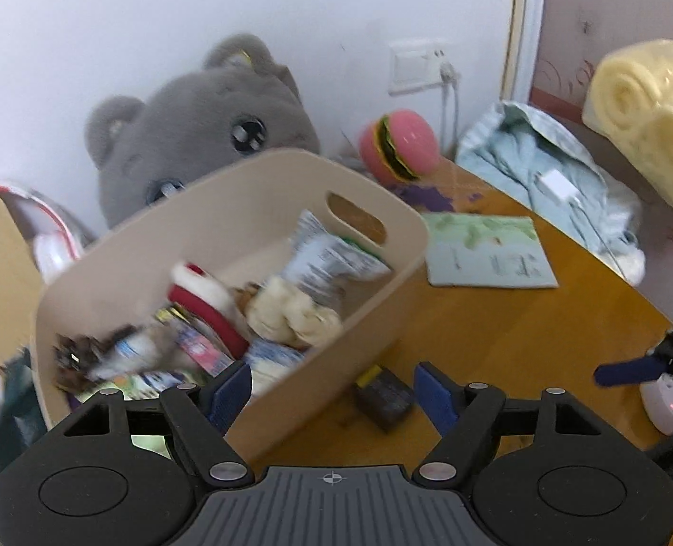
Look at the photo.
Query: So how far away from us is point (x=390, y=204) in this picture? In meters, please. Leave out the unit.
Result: 0.29
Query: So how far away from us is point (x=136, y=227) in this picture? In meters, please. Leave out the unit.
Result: 0.28
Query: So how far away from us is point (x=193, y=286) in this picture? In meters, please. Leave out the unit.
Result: 0.31
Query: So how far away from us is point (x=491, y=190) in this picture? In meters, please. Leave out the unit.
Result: 0.50
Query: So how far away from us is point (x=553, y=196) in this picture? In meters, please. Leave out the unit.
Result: 0.54
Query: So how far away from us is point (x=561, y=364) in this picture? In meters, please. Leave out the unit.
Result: 0.31
